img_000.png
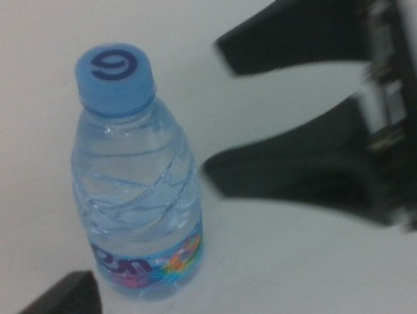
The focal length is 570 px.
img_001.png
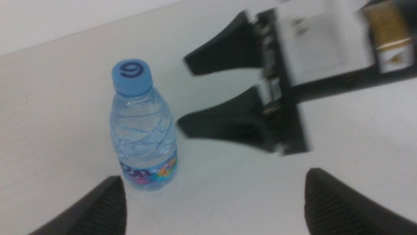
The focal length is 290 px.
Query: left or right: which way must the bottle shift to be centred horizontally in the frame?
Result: right
